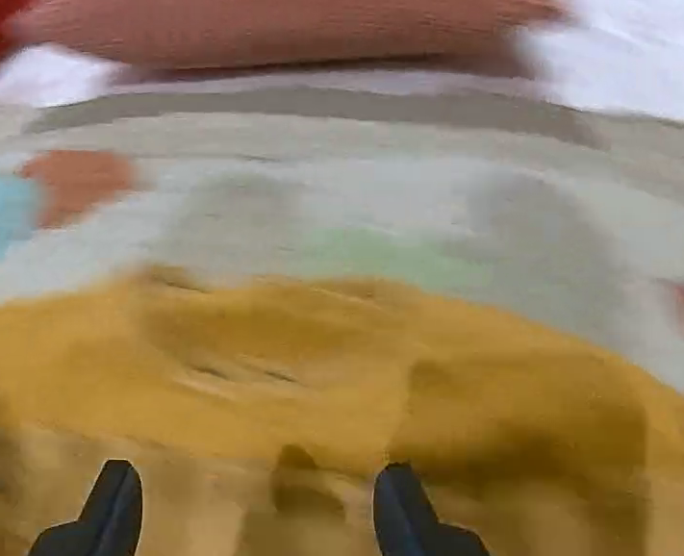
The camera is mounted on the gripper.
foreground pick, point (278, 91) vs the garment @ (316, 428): The garment @ (316, 428)
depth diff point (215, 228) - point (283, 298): 0.061 metres
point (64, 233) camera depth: 0.335 metres
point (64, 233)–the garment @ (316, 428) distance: 0.217 metres
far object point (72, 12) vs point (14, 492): Point (72, 12)
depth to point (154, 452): 0.216 metres
